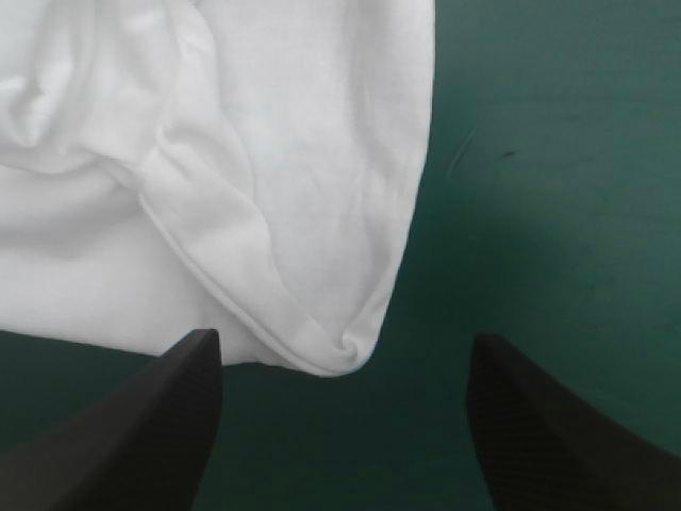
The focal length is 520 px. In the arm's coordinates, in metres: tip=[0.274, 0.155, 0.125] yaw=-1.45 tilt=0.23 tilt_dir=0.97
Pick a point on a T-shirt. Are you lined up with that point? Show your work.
T-shirt: pixel (266, 138)
Going straight down, the gripper lands at: (366, 310)
Error right in the picture ≈ -0.030 m
Error up in the picture ≈ 0.051 m
Picture right, in the arm's axes = (cos(yaw), sin(yaw)) = (cos(-1.45), sin(-1.45)) = (0.121, -0.993)
Picture up, in the arm's axes = (-sin(yaw), cos(yaw)) = (0.993, 0.121)
Move = error right * picture right + error up * picture up = -0.030 * (0.121, -0.993) + 0.051 * (0.993, 0.121) = (0.047, 0.036) m
Goal = tip + move = (0.274, 0.155) + (0.047, 0.036) = (0.321, 0.191) m
Distance to move = sqrt(0.047^2 + 0.036^2) = 0.059 m
Lined up (within 0.02 m)? 0.059 >= 0.02, so no
